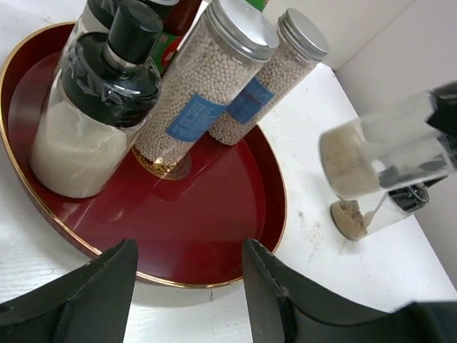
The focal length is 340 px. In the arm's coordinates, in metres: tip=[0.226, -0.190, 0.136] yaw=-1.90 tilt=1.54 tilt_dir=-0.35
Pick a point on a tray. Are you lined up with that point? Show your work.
Tray: at (191, 213)
Spot straight below the gripper: (89, 325)
Offset right in the picture ≈ 0.074 m
Offset up in the picture ≈ 0.120 m
Picture right, in the arm's axes = (cos(yaw), sin(yaw)) = (cos(-1.90), sin(-1.90)) = (-0.323, -0.946)
Picture up, in the arm's axes = (-sin(yaw), cos(yaw)) = (0.946, -0.323)
Move = offset right × picture right + offset up × picture up = 0.074 × (-0.323, -0.946) + 0.120 × (0.946, -0.323) = (0.090, -0.109) m
Target = tip + move = (0.226, -0.190) + (0.090, -0.109) = (0.316, -0.299) m
Distance to move = √(0.090² + (-0.109)²) = 0.141 m
Lined up (within 0.02 m)? 0.141 ≥ 0.02, so no
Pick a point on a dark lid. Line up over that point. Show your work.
Dark lid: at (136, 28)
Spot straight below the gripper: (89, 325)
Offset right in the picture ≈ -0.049 m (measured parallel to the ground, though from here the point appears right of the landing spot)
Offset up in the picture ≈ 0.103 m
Picture right, in the arm's axes = (cos(yaw), sin(yaw)) = (cos(-1.90), sin(-1.90)) = (-0.323, -0.946)
Picture up, in the arm's axes = (-sin(yaw), cos(yaw)) = (0.946, -0.323)
Move = offset right × picture right + offset up × picture up = -0.049 × (-0.323, -0.946) + 0.103 × (0.946, -0.323) = (0.113, 0.013) m
Target = tip + move = (0.226, -0.190) + (0.113, 0.013) = (0.339, -0.177) m
Distance to move = √(0.113² + 0.013²) = 0.114 m
Already lined up (within 0.02 m)? 0.114 ≥ 0.02, so no
